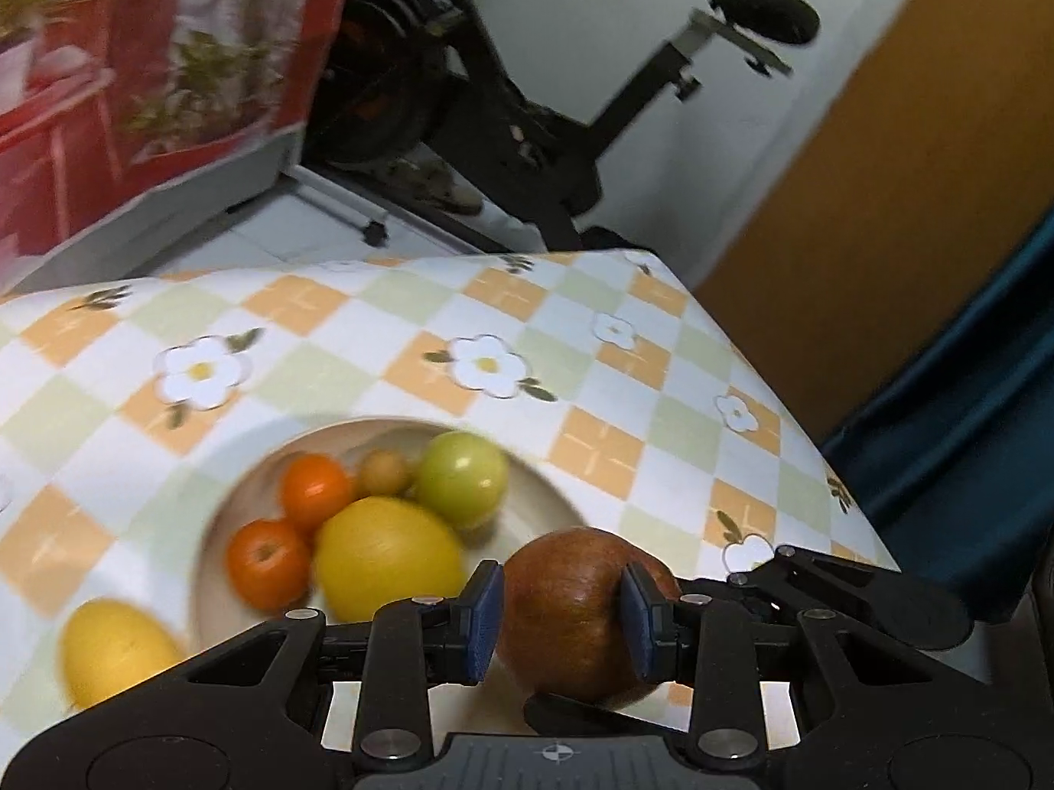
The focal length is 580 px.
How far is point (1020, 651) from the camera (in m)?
0.14
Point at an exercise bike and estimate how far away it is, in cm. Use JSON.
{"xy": [394, 90], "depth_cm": 100.0}
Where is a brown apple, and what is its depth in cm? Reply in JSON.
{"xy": [560, 639], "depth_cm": 15.1}
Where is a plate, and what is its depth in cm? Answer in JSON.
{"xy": [534, 508], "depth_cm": 29.4}
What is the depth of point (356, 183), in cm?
117.8
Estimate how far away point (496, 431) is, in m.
0.34
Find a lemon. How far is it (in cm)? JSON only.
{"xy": [385, 550], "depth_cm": 20.6}
